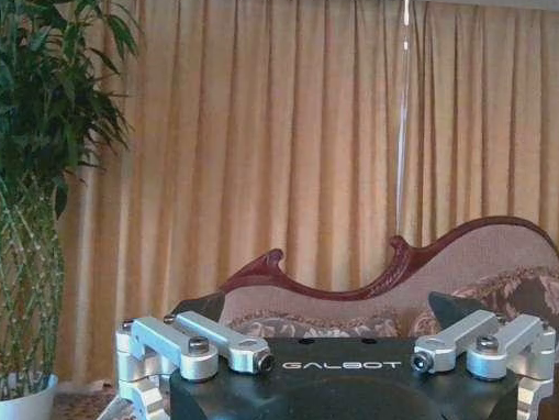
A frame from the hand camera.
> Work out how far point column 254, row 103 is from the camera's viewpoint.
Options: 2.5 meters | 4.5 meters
2.5 meters
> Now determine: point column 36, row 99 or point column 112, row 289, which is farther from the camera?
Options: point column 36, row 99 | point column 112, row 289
point column 112, row 289
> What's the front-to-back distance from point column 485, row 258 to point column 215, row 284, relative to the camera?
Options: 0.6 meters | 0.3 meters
0.6 meters
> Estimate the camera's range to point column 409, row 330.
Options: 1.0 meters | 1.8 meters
1.8 meters
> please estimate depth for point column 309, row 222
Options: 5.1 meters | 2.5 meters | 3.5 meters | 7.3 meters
2.5 meters
